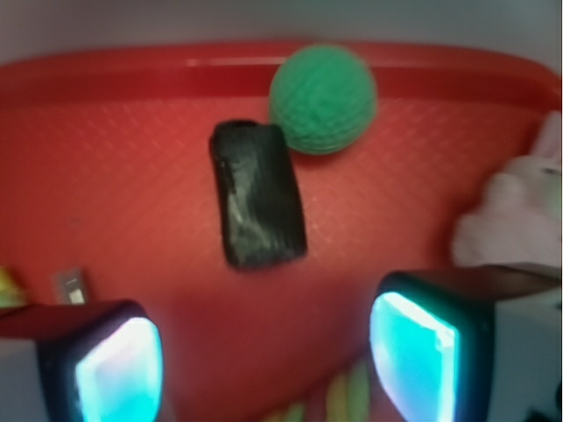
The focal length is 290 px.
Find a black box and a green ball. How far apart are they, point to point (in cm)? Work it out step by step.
Black box: at (257, 196), depth ≈ 8.0 cm
Green ball: at (325, 98), depth ≈ 9.4 cm
Gap across the image ≈ 3.9 cm
Depth gap = 9.4 - 8.0 = 1.4 cm
Distance = sqrt(gap across the image^2 + depth gap^2) = sqrt(3.9^2 + 1.4^2) = 4.1 cm
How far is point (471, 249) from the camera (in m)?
0.097
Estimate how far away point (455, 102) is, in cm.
12.6
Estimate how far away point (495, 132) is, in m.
0.124
